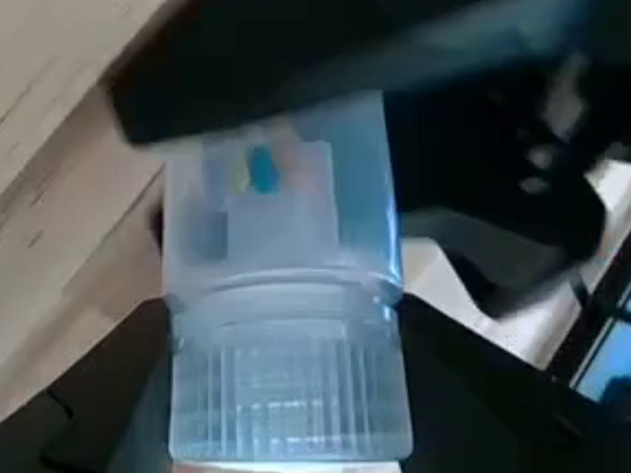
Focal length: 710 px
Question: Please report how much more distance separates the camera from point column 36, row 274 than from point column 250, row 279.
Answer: 16.3 centimeters.

